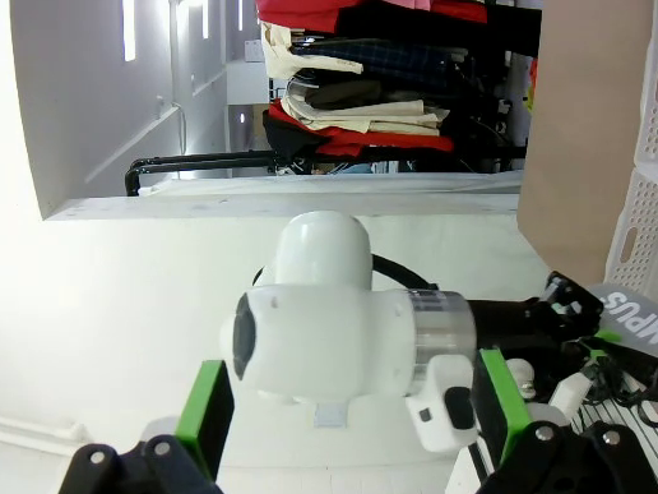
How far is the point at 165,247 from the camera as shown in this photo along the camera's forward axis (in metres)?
1.918

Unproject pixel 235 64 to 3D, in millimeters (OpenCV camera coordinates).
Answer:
(-1208, -2308, 5514)

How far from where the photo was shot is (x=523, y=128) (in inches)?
102.47

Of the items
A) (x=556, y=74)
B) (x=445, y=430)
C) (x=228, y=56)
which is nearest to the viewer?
(x=445, y=430)

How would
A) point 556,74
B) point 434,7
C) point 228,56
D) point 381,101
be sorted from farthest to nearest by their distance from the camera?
point 228,56 > point 381,101 > point 434,7 > point 556,74

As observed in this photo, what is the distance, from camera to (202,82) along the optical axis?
4.679 m

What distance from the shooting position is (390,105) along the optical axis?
178.7cm

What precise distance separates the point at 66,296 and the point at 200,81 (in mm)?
3242

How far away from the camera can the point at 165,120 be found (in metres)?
3.587

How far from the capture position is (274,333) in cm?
31.3

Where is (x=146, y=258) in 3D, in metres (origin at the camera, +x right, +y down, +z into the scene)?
(-0.812, 0.054, 1.953)

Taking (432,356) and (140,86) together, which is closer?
(432,356)

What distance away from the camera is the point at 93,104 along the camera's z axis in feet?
7.710

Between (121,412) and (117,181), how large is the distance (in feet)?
4.740

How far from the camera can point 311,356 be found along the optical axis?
1.033ft

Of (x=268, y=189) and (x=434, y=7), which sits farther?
(x=268, y=189)

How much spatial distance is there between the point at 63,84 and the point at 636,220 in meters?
2.417

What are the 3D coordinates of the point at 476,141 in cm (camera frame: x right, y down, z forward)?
(82.9, -59.5, 248.1)

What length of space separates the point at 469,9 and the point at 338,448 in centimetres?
237.3

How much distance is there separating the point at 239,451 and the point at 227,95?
4.532m

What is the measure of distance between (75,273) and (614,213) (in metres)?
2.178

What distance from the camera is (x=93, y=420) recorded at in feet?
8.540

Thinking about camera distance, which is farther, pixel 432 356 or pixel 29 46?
pixel 29 46
